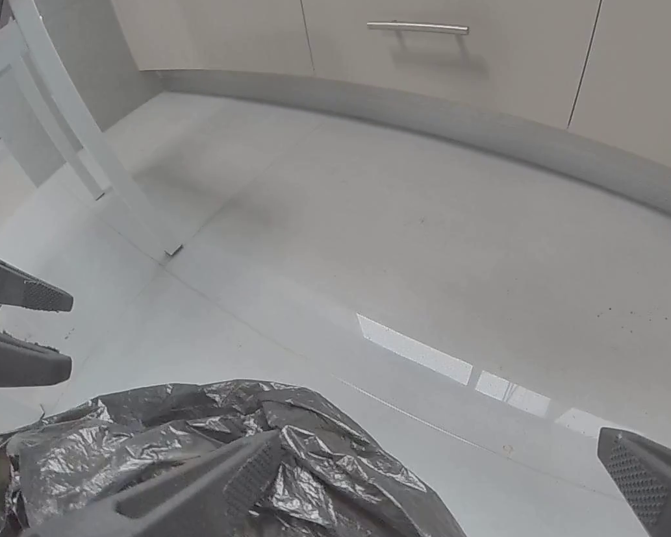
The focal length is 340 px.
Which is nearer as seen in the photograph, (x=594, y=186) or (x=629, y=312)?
(x=629, y=312)

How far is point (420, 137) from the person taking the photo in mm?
595

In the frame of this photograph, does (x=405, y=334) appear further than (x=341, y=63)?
No

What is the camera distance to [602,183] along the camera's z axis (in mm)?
423

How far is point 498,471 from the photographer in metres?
0.258

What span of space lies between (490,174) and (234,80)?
2.328 ft

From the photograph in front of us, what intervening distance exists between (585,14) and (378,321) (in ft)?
1.431

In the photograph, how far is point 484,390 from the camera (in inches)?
12.10

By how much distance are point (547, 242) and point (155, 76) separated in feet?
4.224

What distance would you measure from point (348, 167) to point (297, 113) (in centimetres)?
27.2

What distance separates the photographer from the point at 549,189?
452 mm

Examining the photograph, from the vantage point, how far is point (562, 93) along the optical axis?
0.338 metres

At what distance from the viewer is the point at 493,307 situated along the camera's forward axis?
1.181ft

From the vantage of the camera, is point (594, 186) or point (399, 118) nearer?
point (594, 186)

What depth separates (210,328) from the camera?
43.5cm

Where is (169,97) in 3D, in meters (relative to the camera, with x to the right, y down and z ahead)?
(-0.570, -0.544, 1.028)

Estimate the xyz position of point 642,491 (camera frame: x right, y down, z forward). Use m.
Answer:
(0.069, 0.056, 0.049)

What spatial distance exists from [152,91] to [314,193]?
936 millimetres

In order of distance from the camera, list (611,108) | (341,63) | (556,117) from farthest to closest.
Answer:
(341,63) → (556,117) → (611,108)

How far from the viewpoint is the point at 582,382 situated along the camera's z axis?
0.279 meters

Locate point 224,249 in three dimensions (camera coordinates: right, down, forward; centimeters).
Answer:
(-16.9, -2.9, 51.8)

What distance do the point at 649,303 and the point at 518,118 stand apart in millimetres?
332

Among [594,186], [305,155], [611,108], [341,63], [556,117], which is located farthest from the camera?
[305,155]
